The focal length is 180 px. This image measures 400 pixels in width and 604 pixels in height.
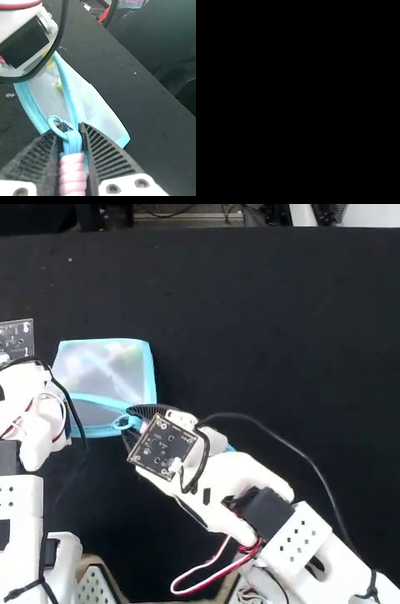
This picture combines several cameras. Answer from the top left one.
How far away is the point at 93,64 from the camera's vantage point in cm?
41.8

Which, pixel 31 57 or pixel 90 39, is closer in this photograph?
pixel 31 57

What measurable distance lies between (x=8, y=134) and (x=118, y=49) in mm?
359

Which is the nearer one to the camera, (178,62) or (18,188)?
(18,188)

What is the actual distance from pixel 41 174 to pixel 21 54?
0.09m

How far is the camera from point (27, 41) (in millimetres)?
126

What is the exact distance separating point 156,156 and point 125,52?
0.28 m

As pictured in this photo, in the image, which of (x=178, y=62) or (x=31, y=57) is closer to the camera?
(x=31, y=57)

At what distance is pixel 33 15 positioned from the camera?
11.9 centimetres

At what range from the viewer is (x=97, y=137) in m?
0.12

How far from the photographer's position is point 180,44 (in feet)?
2.23

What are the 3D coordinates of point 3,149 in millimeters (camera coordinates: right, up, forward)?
(-121, -66, 231)

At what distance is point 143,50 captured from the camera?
2.505 feet

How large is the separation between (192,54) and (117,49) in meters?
0.34

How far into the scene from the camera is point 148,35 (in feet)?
2.40

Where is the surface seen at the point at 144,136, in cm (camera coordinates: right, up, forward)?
(8.4, -7.1, 34.5)

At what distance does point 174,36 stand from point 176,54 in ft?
0.22

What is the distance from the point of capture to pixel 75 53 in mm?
417

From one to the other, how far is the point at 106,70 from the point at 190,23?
15.49 inches

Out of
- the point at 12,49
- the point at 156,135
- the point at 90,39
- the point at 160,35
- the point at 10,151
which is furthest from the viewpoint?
the point at 160,35

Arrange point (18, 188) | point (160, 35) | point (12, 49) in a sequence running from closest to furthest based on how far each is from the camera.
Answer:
point (18, 188)
point (12, 49)
point (160, 35)

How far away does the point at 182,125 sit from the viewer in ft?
1.34

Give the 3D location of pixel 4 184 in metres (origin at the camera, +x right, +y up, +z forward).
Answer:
(-0.037, -0.034, 0.071)
